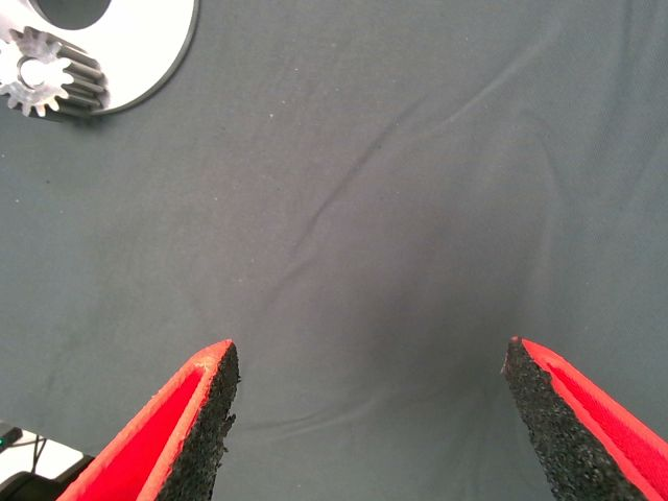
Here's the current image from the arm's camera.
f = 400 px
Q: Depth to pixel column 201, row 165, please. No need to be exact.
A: Roughly 9 inches from the viewpoint.
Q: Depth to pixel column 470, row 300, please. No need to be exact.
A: Roughly 10 inches from the viewpoint.
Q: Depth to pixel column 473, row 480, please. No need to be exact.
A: Roughly 10 inches from the viewpoint.
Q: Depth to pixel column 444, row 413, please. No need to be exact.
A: Roughly 10 inches from the viewpoint.
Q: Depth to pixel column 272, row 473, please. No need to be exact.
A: Roughly 11 inches from the viewpoint.
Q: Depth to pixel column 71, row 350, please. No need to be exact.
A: Roughly 10 inches from the viewpoint.
